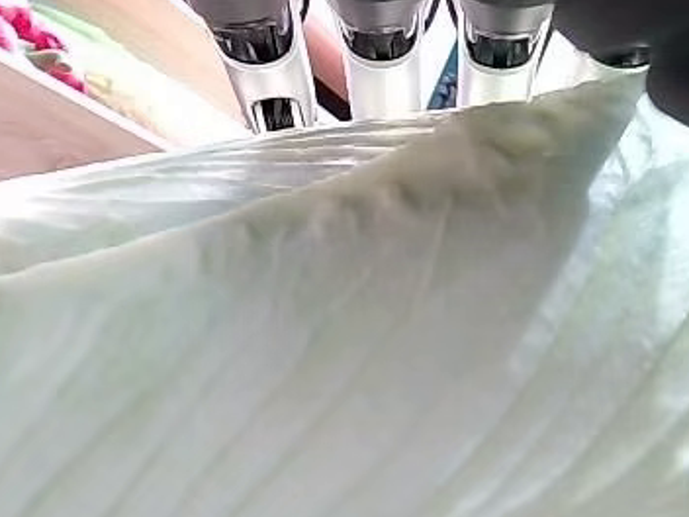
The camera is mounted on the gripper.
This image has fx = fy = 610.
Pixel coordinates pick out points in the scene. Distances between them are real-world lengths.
The estimated distance from pixel <684, 26> to pixel <296, 63> is 8 centimetres.
Seen from the camera, pixel <425, 177> lies at a depth of 9 centimetres.
In this image, the depth of pixel <331, 396> is roughly 8 centimetres.
In terms of distance to the camera, between pixel <445, 308> and pixel <296, 63> the larger belongs to pixel <296, 63>.
In camera coordinates, pixel <175, 230> has a depth of 9 centimetres.
Depth-wise, of pixel <75, 281> and pixel <684, 26>, the nearer is pixel <684, 26>.
A string stretched from pixel <445, 308> to pixel <75, 281> would measure 5 centimetres.
The distance of pixel <425, 177> from pixel <331, 396> is about 4 centimetres.
